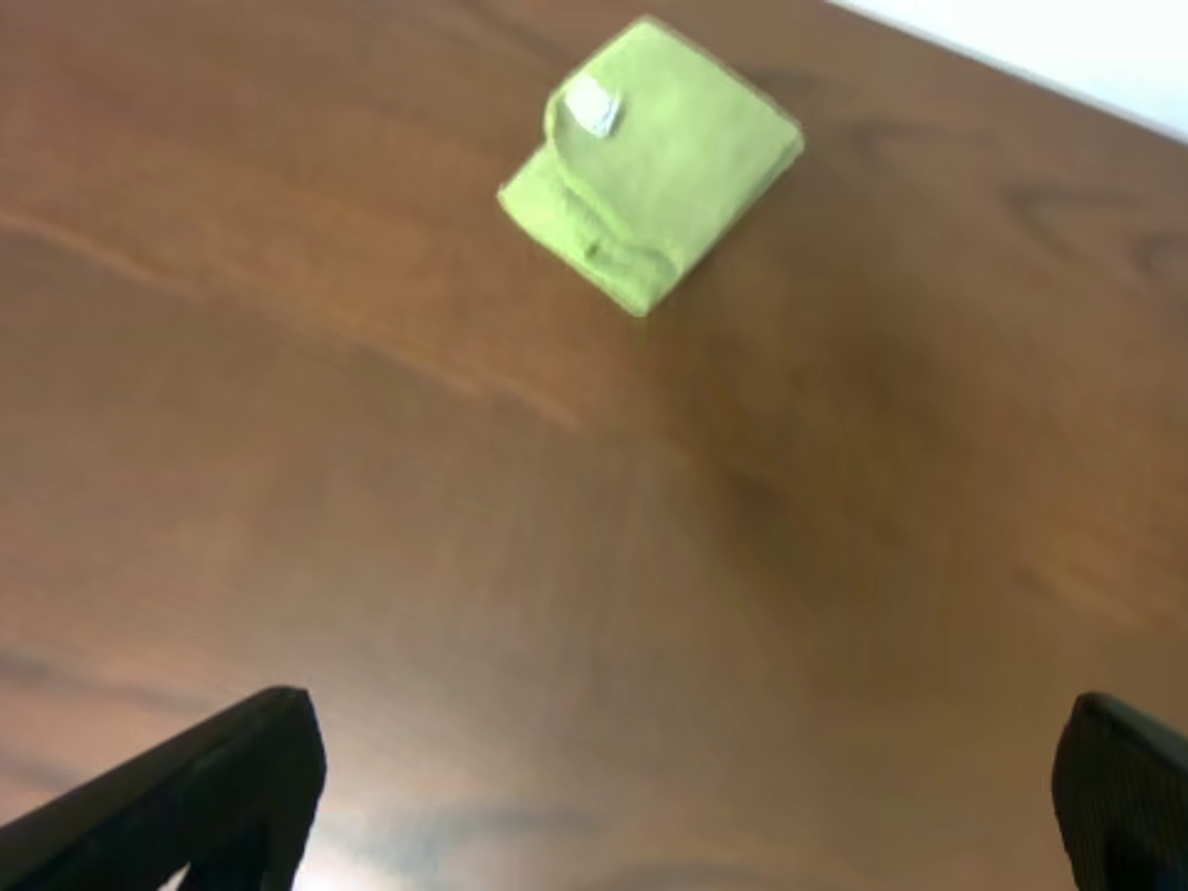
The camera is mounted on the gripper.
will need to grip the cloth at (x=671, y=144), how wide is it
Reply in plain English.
Roughly 115 mm.
